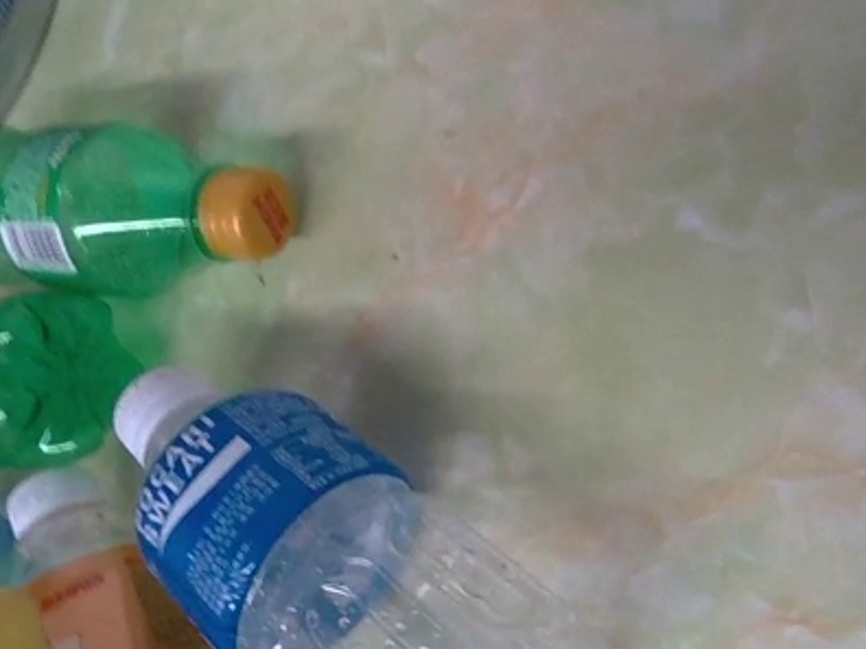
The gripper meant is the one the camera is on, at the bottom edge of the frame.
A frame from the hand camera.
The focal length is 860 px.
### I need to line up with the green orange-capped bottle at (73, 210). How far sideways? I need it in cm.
Left: 12.3 cm

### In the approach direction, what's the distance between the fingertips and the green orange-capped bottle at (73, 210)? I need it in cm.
18.9 cm

